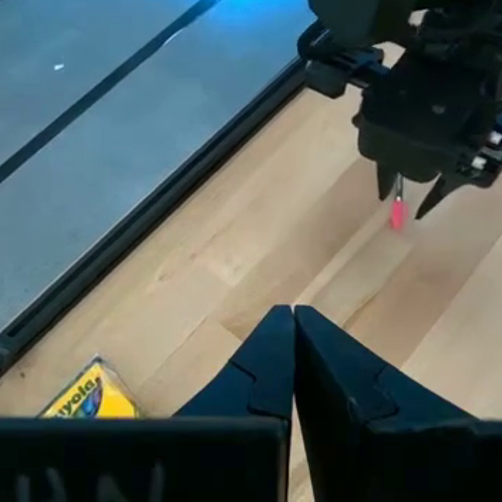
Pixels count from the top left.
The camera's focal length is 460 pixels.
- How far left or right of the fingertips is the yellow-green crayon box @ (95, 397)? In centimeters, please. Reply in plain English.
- Lining my fingers up with the yellow-green crayon box @ (95, 397) takes a sideways move of 12.3 centimeters to the left.
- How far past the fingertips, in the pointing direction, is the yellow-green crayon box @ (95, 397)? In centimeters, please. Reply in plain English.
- Looking down the gripper's axis, the fingertips are behind the yellow-green crayon box @ (95, 397) by 17.9 centimeters.
